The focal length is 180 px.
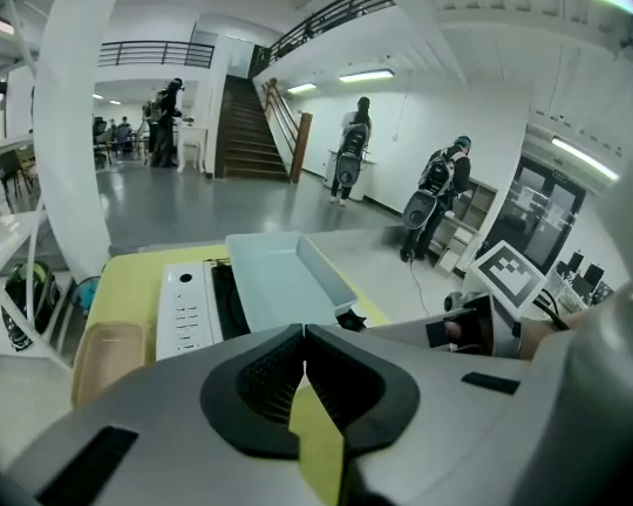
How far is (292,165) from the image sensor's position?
2.860m

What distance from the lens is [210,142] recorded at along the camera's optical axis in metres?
1.959

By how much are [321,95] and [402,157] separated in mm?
2588

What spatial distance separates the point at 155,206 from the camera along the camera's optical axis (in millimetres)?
1314

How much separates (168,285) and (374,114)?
380.9cm

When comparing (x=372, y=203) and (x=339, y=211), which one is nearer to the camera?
(x=339, y=211)

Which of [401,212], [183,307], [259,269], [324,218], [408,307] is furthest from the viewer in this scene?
[401,212]

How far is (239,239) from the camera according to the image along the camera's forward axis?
300mm

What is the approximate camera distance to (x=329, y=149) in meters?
3.540

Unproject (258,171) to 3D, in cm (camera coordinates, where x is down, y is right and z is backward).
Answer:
(-136.4, -96.6, -267.0)

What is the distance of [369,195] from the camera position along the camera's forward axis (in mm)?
3194

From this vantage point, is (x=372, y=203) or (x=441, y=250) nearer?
(x=441, y=250)

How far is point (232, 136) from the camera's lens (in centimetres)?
260.3

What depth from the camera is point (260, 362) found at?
0.079m

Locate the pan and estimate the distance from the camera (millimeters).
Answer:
[279,277], 309 millimeters

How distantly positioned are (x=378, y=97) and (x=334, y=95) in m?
1.111

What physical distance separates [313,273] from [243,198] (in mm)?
1956

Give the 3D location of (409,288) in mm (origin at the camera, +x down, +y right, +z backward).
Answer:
(354, 898, -1620)
